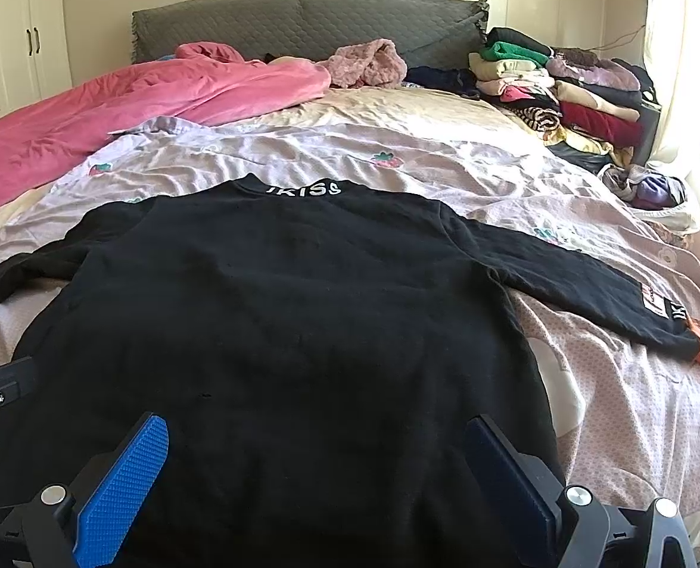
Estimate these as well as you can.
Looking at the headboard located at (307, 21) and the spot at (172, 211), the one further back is the headboard located at (307, 21).
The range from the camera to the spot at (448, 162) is 547 millimetres.
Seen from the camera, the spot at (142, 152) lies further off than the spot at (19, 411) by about 490 millimetres.
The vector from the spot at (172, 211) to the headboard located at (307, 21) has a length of 1923 millimetres.
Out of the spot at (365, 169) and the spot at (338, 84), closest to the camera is the spot at (365, 169).
